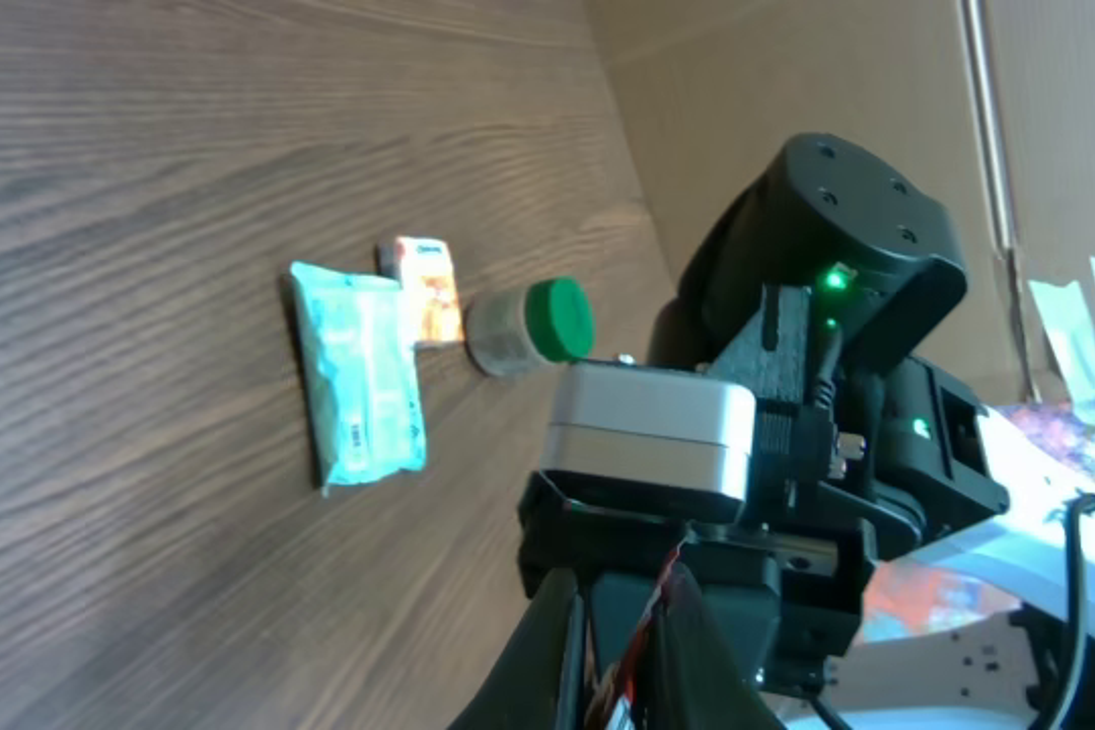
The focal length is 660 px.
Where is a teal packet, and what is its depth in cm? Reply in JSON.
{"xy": [357, 353], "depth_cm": 38.9}
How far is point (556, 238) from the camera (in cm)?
69.3
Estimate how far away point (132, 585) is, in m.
0.28
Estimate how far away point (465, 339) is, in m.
0.52
